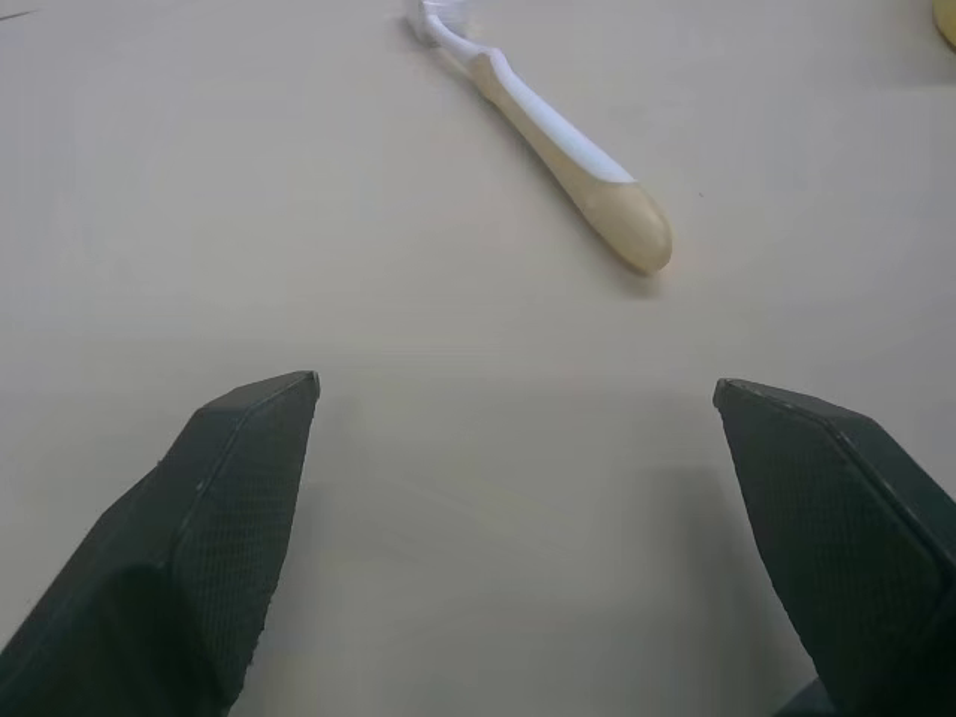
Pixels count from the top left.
how wide the toothbrush handle @ <622, 212> is (millimeters)? Leave out the unit. -> 12
Estimate how far from the lens the toothbrush handle @ <622, 212> is. Measure in millimeters. Leave out the unit. -> 131
